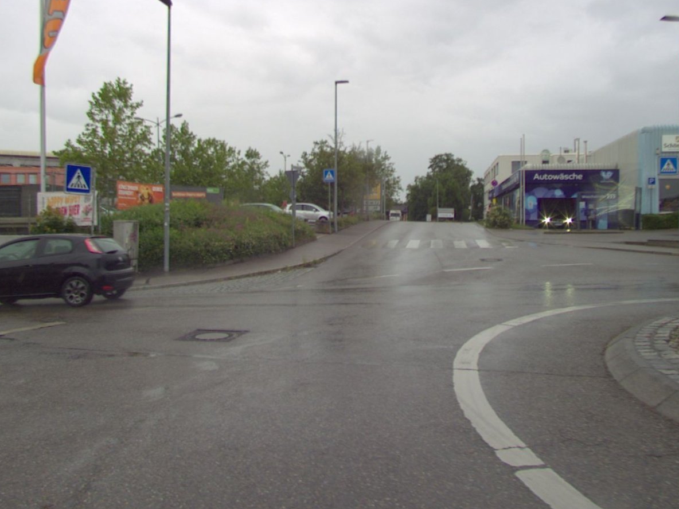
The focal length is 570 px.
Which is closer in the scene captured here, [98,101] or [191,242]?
[191,242]

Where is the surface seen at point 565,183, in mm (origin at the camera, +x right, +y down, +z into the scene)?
(16023, -4909, 40873)

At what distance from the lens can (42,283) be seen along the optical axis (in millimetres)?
11227

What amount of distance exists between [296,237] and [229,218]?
3.05 meters

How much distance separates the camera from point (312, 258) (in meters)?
20.5

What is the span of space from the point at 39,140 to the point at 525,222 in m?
33.8

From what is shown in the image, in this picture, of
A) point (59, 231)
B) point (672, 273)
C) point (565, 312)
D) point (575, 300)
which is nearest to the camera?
point (565, 312)

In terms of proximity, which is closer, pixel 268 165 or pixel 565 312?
pixel 565 312

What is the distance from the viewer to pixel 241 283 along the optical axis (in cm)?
1507

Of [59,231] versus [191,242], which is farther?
[191,242]

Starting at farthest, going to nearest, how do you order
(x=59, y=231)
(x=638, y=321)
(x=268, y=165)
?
(x=268, y=165) → (x=59, y=231) → (x=638, y=321)

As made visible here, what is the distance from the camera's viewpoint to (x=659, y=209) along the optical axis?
35.6 meters

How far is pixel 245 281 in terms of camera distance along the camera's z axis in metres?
15.5

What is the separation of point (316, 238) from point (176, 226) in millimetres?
8231

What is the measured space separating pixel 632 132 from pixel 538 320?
34.0 m

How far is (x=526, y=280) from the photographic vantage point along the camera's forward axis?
14.1 meters

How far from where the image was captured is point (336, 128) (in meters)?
31.0

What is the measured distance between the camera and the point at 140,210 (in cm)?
1959

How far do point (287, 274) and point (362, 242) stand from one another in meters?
11.1

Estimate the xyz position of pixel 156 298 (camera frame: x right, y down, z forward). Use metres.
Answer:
(-3.56, 0.84, 11.10)

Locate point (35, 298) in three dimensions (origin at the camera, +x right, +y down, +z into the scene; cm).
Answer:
(-604, 85, 1128)

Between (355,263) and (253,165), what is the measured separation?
198ft

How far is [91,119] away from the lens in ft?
127
